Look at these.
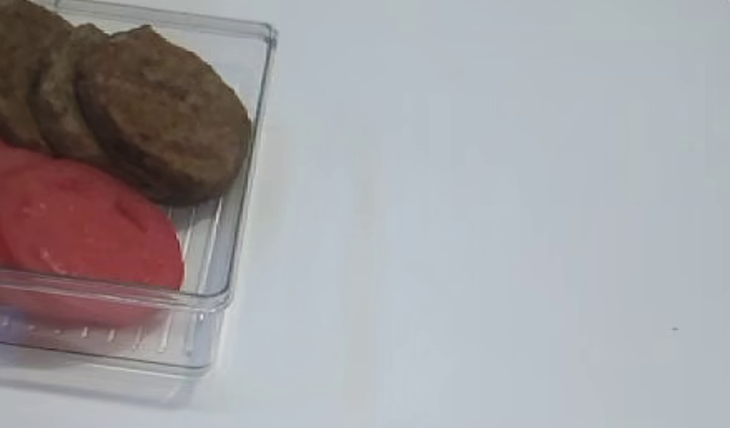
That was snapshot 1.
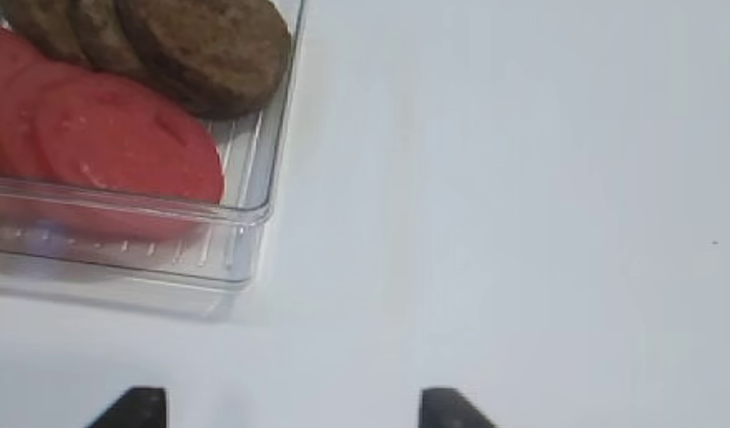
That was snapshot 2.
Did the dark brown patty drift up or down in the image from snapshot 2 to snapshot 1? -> down
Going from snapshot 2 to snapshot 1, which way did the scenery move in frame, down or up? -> down
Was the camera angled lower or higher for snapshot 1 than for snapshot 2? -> higher
